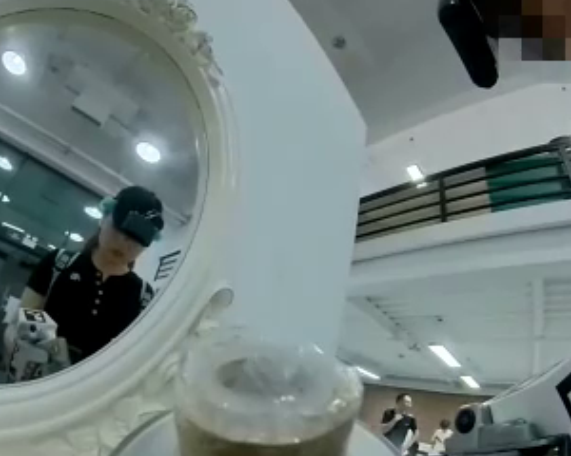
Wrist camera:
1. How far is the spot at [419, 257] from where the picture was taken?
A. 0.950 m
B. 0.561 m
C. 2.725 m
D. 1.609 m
C.
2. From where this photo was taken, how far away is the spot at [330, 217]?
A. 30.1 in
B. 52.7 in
A.
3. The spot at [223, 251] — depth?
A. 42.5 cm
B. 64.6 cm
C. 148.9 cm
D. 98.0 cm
A.
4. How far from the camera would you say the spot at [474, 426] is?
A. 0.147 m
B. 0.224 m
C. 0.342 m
A.
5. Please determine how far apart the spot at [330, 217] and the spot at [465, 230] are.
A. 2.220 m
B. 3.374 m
A.
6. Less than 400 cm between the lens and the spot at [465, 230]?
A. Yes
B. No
A.
